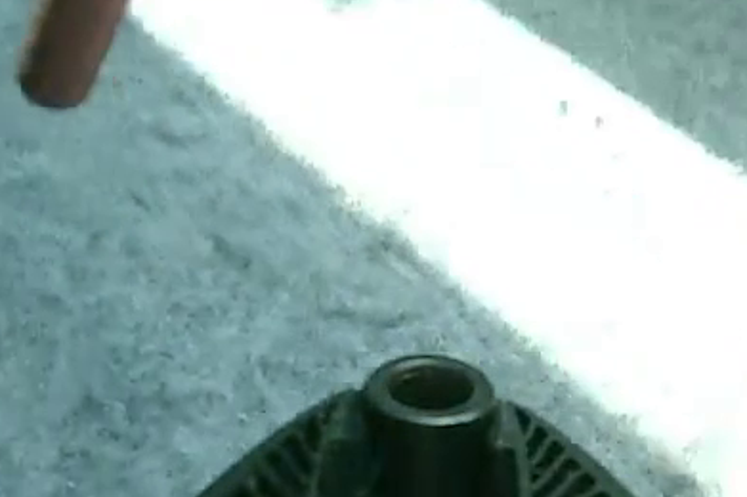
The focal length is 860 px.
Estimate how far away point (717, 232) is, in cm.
27.4
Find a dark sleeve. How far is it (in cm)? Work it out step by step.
Position in the image: (421, 480)
Endpoints: (370, 491), (496, 487)
Size in the image = sqrt((496 - 370)**2 + (491 - 487)**2) = 126 px
True size ~ 1.6 cm
Distance from the camera = focal length * true size / size in the image = 860 * 1.6 / 126 = 10.9 cm
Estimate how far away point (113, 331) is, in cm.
23.5
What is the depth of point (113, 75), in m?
0.279
